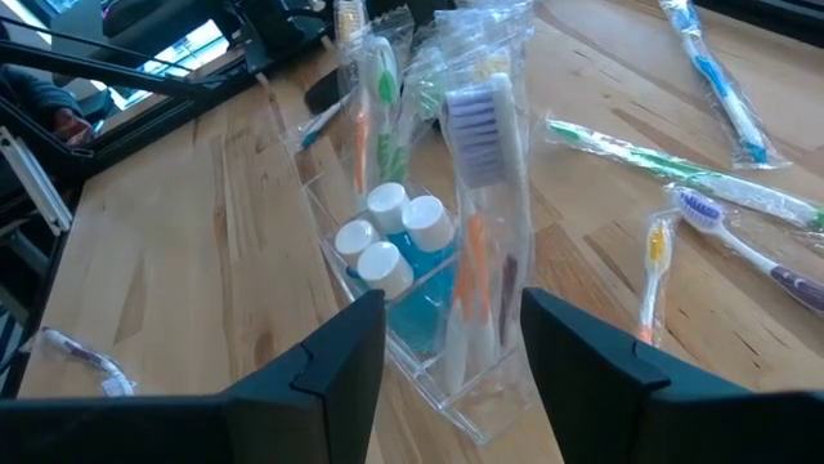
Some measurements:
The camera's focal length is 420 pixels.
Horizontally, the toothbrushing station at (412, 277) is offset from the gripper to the left.
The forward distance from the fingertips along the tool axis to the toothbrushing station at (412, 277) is 9.2 cm.
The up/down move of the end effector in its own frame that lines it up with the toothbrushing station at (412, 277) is 3.9 cm down.
